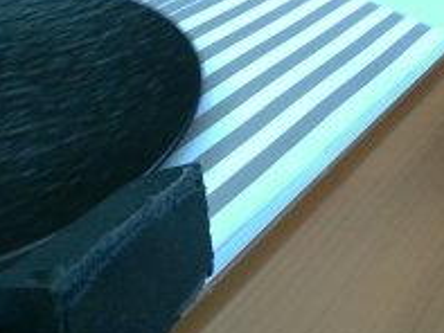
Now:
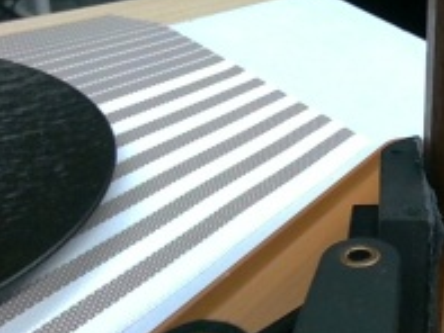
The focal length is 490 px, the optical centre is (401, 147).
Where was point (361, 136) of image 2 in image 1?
[438, 28]
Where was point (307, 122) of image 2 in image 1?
[382, 20]
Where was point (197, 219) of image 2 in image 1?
[288, 124]
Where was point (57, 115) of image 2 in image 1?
[140, 36]
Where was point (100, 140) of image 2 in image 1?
[183, 55]
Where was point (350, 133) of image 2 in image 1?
[427, 27]
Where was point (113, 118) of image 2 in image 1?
[193, 34]
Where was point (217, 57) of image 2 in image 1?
out of view
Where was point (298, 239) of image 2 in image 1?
[391, 135]
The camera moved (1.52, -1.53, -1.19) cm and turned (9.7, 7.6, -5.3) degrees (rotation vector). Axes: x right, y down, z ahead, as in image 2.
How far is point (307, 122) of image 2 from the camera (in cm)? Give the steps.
Same point in image 1: (382, 20)
Lens distortion: small
Without the rotation = (382, 20) rotated by (-9.7, -7.6, 5.3) degrees = (326, 100)
Parallax in y = 100 − 122 = -22 px
Pixels from centre = 100 − 147 = -47 px
Depth = (focal length × move down − pixels from centre × move ahead) / parallax = (490 × (-1.53) − (-47) × (-1.19)) / (-22) = (-749.7 − 55.93) / (-22) = -805.63 / (-22) = 36.6 cm
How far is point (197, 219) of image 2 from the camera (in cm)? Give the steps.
Same point in image 1: (288, 124)
Lens distortion: small
Without the rotation = (288, 124) rotated by (-9.7, -7.6, 5.3) degrees = (215, 194)
Parallax in y = 194 − 219 = -25 px
Pixels from centre = 194 − 147 = 47 px
Depth = (focal length × move down − pixels from centre × move ahead) / parallax = (490 × (-1.53) − 47 × (-1.19)) / (-25) = (-749.7 − (-55.93)) / (-25) = -693.77 / (-25) = 27.8 cm
